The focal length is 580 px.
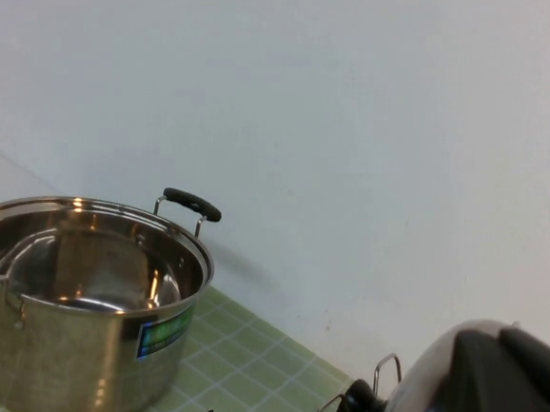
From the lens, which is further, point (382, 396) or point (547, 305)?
point (382, 396)

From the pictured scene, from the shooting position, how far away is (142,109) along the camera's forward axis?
0.812 m

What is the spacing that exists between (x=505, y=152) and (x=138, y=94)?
0.493 meters

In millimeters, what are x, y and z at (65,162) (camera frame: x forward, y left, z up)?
(934, 339, 71)

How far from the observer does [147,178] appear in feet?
2.749

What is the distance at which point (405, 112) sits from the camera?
603 mm

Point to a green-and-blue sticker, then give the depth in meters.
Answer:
(162, 335), 0.503 meters

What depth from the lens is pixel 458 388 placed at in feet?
0.366

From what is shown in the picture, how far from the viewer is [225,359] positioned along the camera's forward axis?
2.195 feet

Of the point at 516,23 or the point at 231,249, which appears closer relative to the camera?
the point at 516,23

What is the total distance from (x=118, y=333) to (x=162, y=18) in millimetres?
450

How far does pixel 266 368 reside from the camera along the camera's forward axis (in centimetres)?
67.6

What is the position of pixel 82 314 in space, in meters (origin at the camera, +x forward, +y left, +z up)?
(0.449, 0.150, -0.085)

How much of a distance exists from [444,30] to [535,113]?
0.116 meters

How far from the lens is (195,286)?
1.912ft

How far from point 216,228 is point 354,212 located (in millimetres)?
212

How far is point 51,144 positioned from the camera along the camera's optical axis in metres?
0.943
